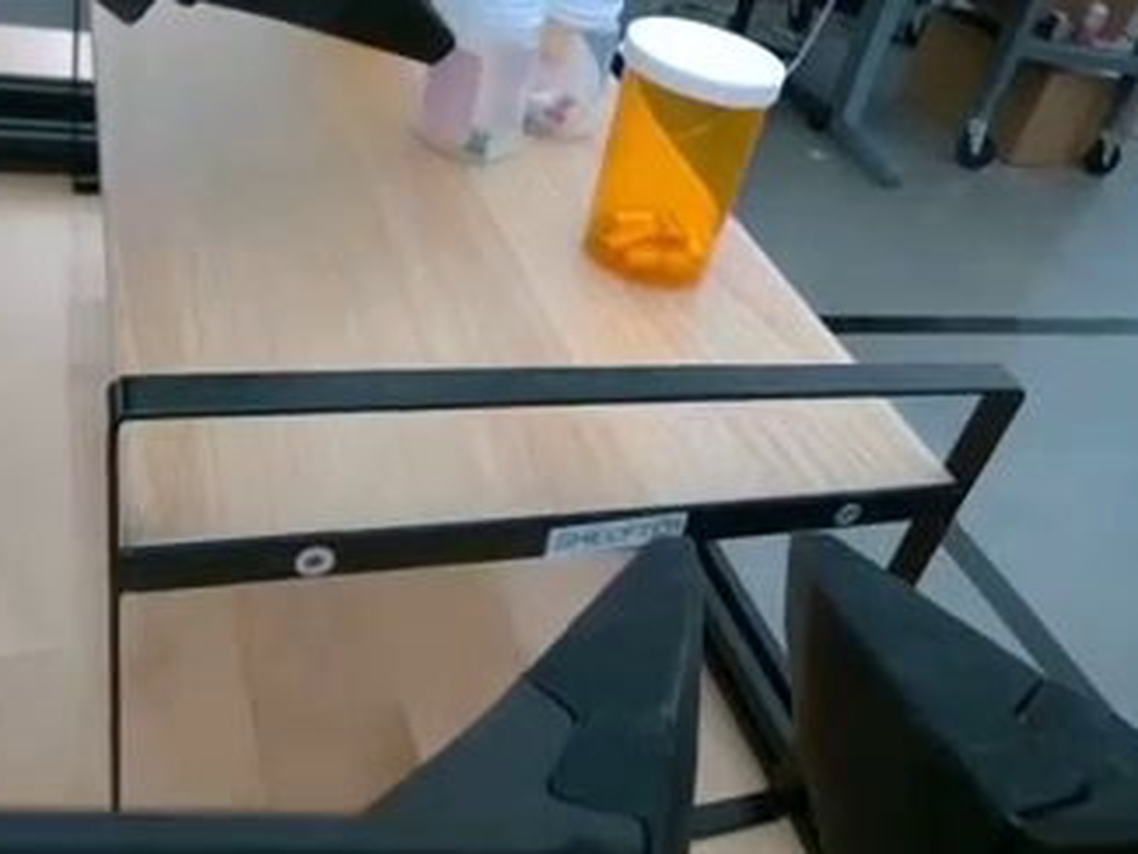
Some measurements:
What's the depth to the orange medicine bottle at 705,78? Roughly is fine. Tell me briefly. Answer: In this image, the depth of the orange medicine bottle at 705,78 is roughly 12 in.
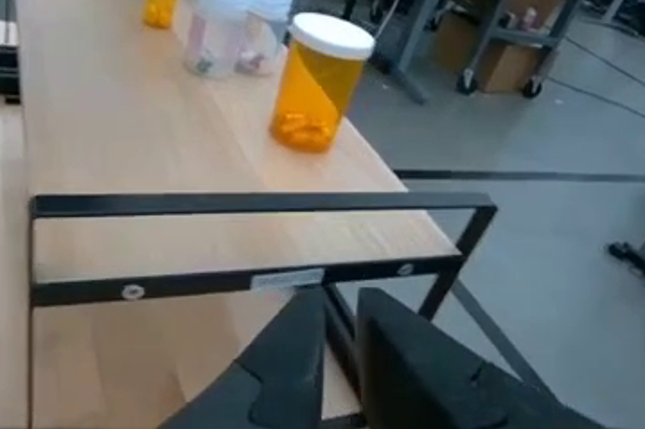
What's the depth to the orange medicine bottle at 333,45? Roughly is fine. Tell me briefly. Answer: In this image, the depth of the orange medicine bottle at 333,45 is roughly 12 in.
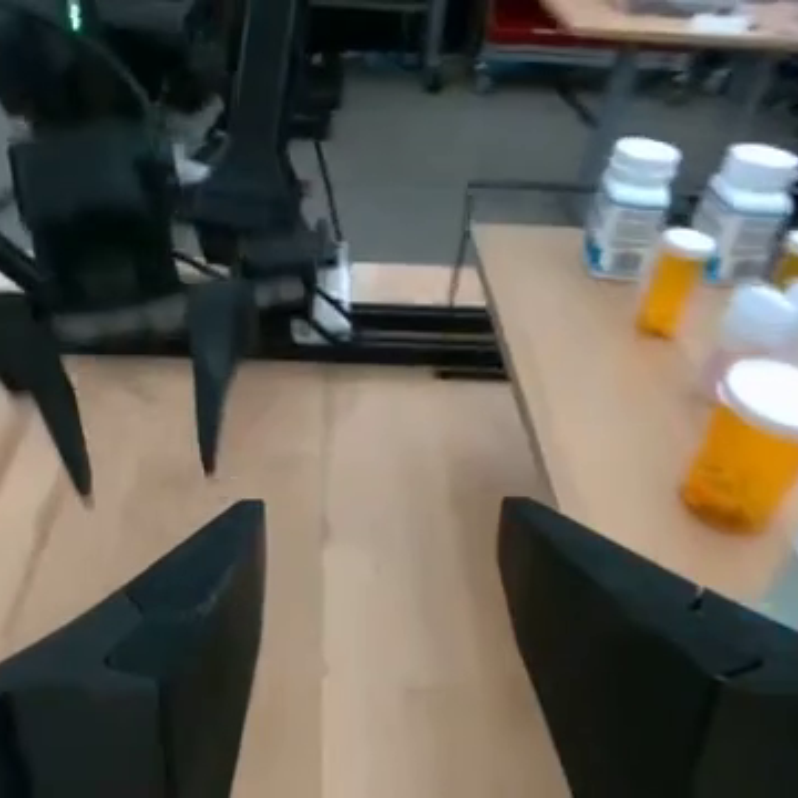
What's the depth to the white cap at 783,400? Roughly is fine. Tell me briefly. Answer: In this image, the depth of the white cap at 783,400 is roughly 11 in.
